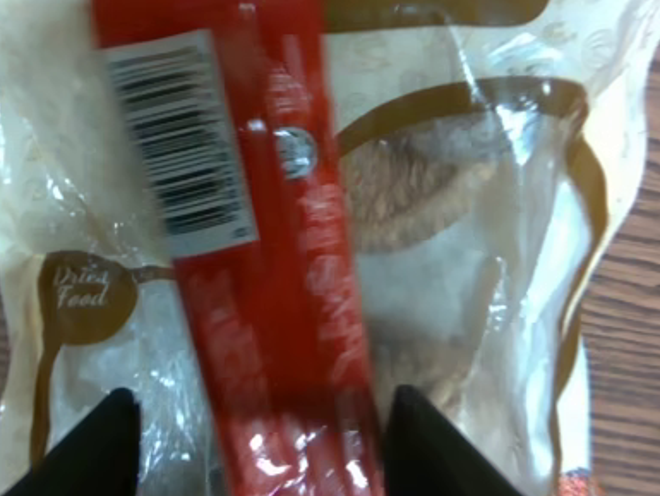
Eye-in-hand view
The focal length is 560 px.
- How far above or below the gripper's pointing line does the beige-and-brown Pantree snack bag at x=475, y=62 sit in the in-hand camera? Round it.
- up: 2 inches
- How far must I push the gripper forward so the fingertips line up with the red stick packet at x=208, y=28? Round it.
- 1 inch
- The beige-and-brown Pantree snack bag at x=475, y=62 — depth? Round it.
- 4 inches
